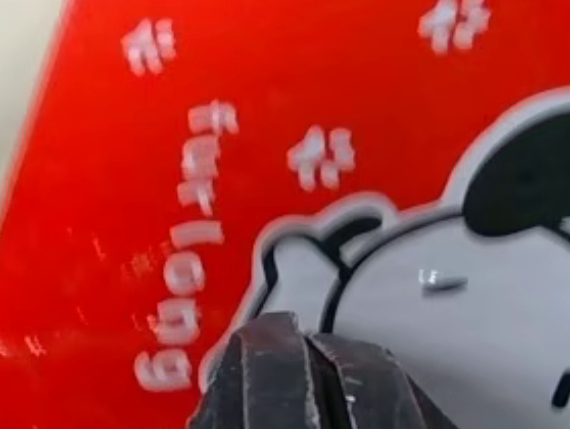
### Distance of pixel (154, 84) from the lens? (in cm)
15.2 centimetres

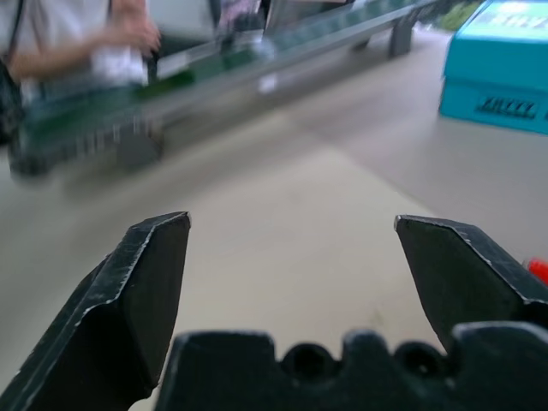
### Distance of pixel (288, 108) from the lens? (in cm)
47.0 centimetres

